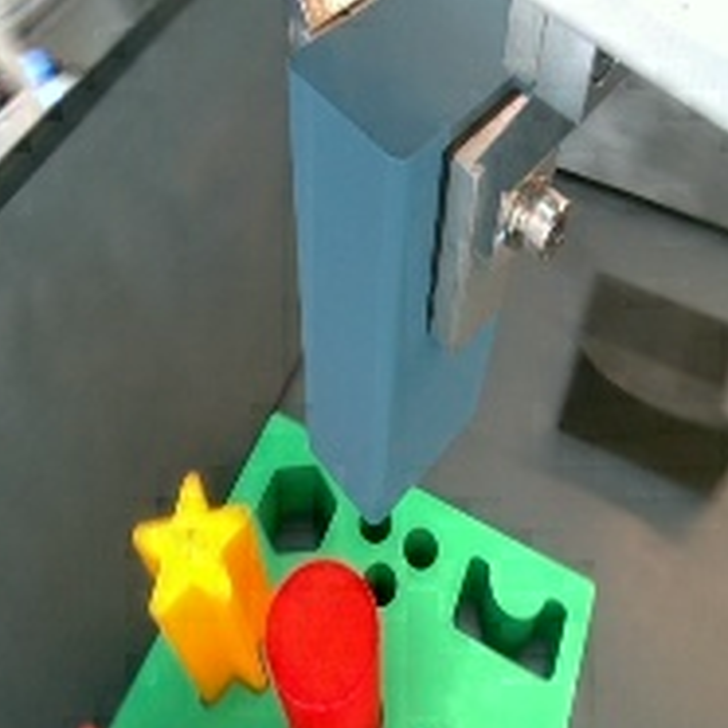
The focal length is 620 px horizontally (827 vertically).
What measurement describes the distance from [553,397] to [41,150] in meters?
0.40

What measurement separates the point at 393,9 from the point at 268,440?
317 millimetres

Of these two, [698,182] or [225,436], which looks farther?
[698,182]

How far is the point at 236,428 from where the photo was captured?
0.47m

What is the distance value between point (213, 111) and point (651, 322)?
0.38 m

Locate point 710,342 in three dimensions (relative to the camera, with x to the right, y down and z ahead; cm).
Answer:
(27.8, -1.3, 48.8)

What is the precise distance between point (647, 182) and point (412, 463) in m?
0.50

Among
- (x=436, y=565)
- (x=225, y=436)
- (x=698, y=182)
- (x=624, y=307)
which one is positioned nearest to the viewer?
(x=436, y=565)

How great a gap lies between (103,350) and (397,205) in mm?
339

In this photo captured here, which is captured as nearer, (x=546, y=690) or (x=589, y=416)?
(x=546, y=690)

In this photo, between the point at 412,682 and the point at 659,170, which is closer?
the point at 412,682

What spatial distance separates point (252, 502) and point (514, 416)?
0.708 feet

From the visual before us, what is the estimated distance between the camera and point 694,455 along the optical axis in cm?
43.3

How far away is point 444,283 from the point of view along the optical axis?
0.13m

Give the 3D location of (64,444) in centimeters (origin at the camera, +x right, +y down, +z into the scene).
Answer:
(-18.7, 3.8, 38.0)

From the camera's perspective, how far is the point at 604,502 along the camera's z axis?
0.45 meters

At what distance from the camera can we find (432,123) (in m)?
0.11

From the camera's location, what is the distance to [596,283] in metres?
0.51

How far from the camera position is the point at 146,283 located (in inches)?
16.90

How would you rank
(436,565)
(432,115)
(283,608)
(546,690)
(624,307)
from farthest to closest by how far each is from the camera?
1. (624,307)
2. (436,565)
3. (546,690)
4. (283,608)
5. (432,115)

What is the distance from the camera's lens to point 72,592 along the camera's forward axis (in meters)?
0.37

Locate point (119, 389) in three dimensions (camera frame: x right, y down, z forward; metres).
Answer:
(-0.163, 0.013, 0.407)

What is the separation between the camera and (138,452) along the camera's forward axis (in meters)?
0.41
